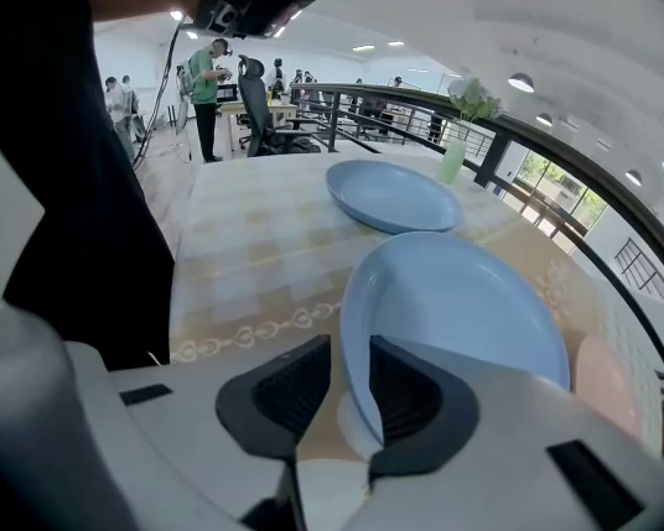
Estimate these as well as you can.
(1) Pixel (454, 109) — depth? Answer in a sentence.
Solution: It's 20.3 inches away.
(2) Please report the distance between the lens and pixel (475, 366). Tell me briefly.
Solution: About 5.6 inches from the camera.
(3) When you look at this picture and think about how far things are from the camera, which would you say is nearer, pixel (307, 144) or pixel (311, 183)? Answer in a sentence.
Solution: Pixel (311, 183) is in front.
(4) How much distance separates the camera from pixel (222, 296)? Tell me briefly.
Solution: About 6.8 inches.
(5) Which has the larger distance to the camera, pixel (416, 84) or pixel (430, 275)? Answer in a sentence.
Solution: Pixel (416, 84) is more distant.
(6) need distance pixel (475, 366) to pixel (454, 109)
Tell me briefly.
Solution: 35.7 inches or so.
